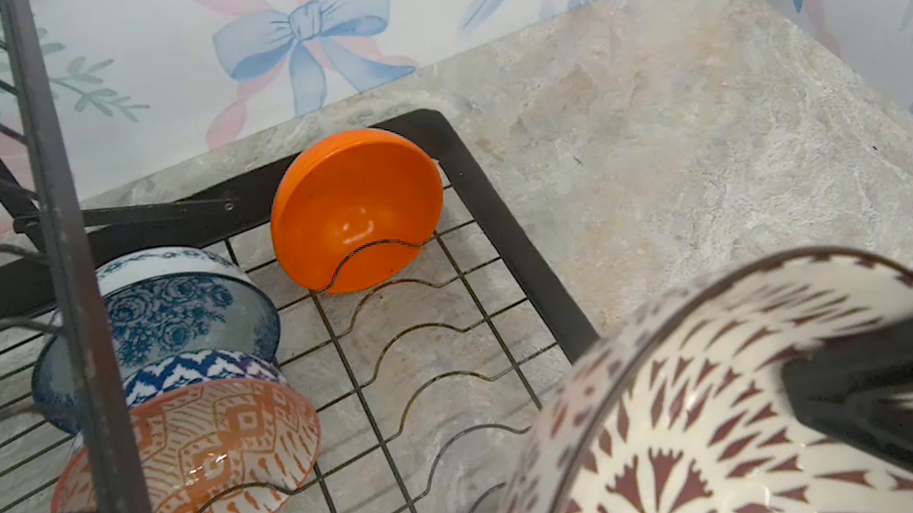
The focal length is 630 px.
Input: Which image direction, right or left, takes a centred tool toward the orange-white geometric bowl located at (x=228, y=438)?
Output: left
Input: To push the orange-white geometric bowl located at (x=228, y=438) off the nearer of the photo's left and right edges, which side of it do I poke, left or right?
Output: right
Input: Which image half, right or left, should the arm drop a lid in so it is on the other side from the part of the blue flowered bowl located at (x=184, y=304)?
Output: right
